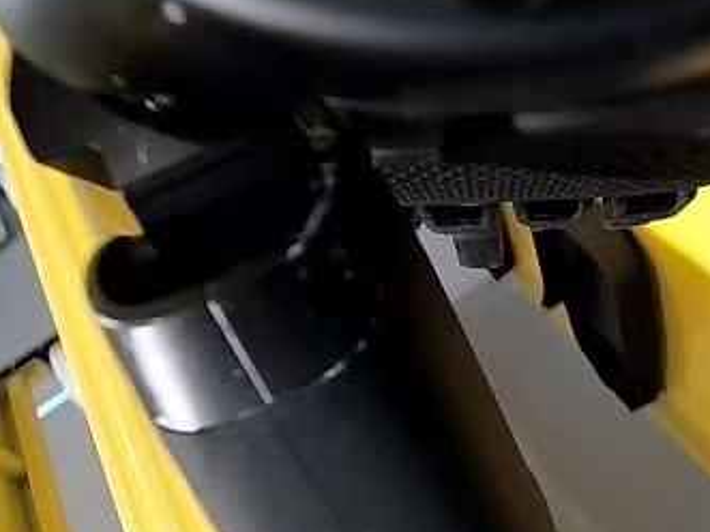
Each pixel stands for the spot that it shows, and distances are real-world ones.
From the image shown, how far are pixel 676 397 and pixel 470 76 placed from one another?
63.6 cm

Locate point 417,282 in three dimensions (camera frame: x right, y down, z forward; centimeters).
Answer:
(0.6, 0.2, 6.4)

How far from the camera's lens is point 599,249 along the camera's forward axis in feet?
1.605

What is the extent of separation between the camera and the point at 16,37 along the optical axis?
0.230 ft

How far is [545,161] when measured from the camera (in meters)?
0.085

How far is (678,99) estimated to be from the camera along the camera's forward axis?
0.224 feet

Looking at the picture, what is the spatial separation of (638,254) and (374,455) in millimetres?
487

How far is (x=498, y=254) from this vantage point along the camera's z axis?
156mm

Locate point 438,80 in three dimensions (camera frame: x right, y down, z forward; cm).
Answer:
(0.9, -1.8, 6.8)

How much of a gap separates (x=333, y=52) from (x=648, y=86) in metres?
0.032

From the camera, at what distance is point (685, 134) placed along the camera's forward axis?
0.076 m

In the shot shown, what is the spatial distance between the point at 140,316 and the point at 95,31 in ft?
0.086

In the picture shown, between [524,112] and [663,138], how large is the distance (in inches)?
0.81

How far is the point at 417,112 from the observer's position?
2.76 inches

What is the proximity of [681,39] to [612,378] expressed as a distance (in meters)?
0.659

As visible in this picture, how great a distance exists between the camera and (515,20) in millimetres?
67

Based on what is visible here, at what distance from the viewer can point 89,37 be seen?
0.223 ft

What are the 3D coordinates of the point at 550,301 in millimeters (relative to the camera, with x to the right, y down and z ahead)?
(197, 34, 637)
